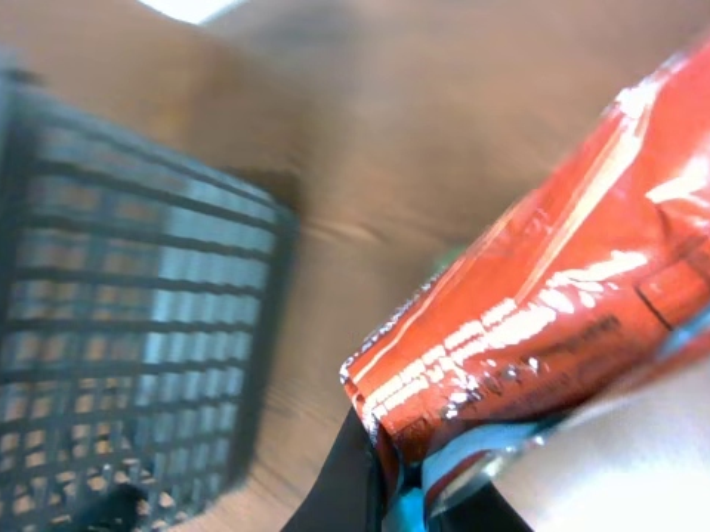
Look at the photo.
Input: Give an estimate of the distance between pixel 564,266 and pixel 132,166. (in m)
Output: about 0.394 metres
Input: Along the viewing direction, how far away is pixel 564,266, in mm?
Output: about 58 millimetres
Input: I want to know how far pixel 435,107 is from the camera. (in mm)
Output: about 410 millimetres
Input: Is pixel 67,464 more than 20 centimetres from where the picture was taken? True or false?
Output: true
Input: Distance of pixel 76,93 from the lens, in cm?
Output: about 76.7 centimetres
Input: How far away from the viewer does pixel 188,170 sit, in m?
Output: about 0.416 metres
